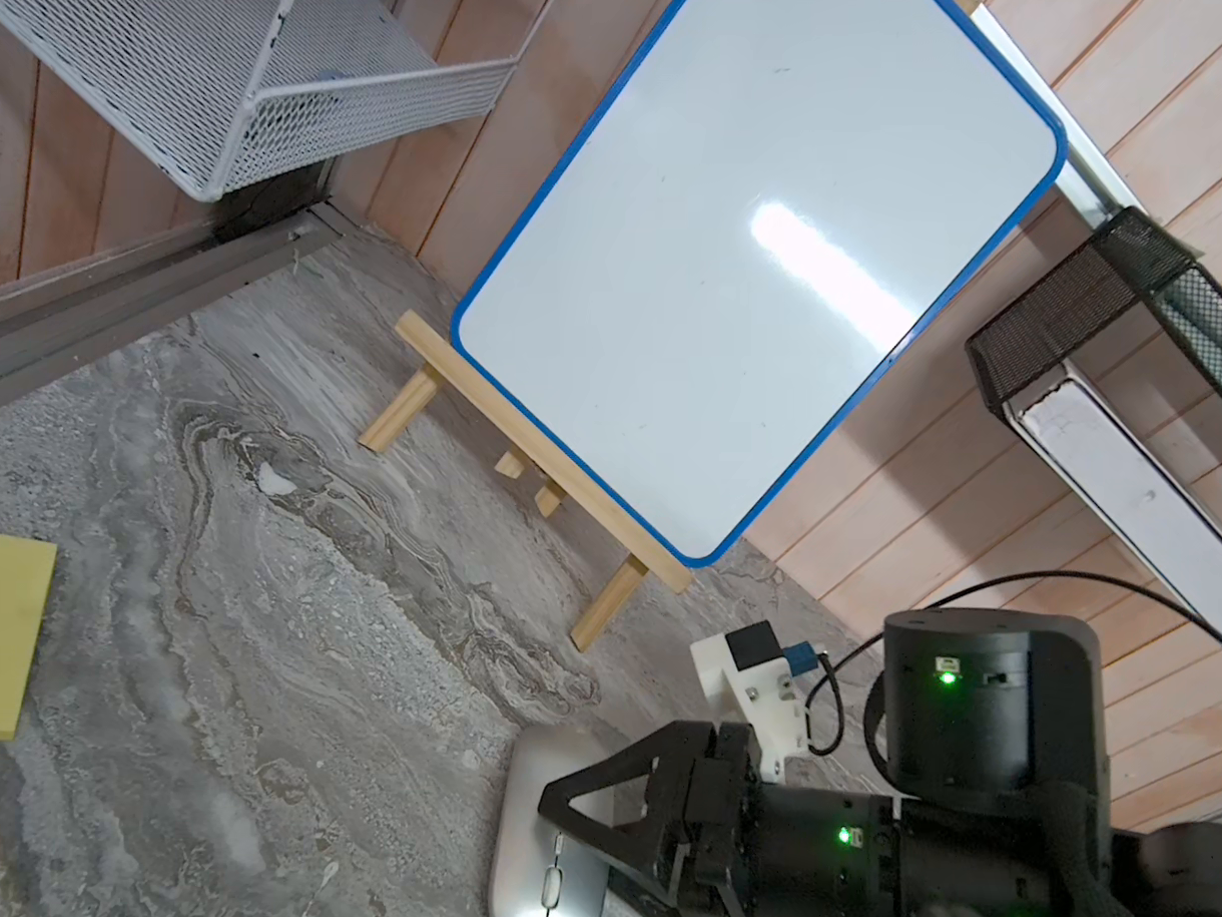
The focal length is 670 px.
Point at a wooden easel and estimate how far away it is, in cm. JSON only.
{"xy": [447, 372], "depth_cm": 38.3}
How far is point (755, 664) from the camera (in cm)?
31.9
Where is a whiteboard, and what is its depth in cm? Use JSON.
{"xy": [814, 150], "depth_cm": 35.6}
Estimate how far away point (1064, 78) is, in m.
0.46
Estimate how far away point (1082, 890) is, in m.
0.19
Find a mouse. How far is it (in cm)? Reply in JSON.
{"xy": [547, 873], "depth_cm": 30.9}
